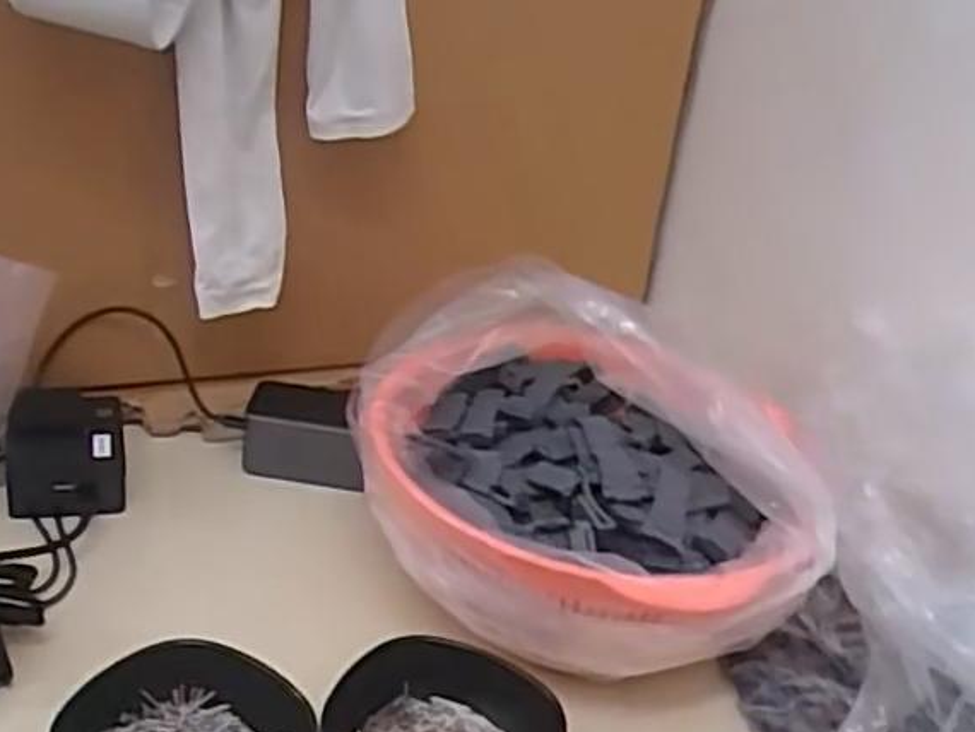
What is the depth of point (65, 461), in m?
0.68
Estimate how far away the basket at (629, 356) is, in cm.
63.1
